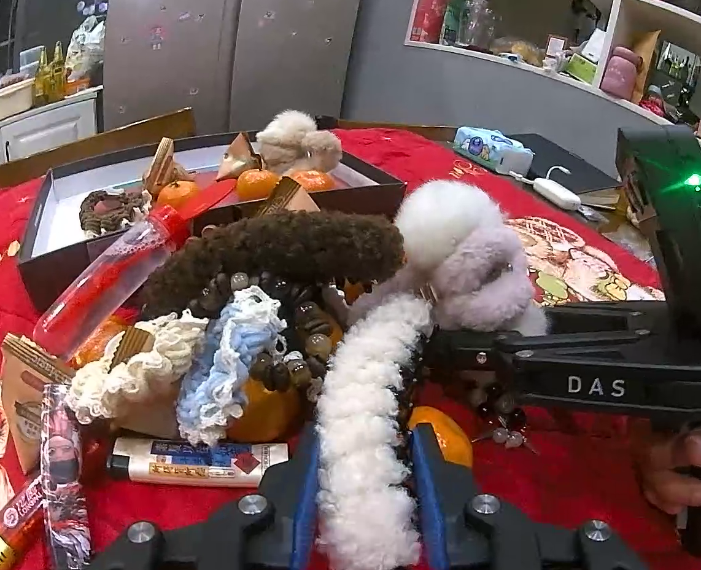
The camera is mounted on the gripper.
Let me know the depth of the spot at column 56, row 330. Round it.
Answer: 5 inches.
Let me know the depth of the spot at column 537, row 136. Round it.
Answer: 33 inches.
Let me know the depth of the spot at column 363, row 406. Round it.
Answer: 4 inches.
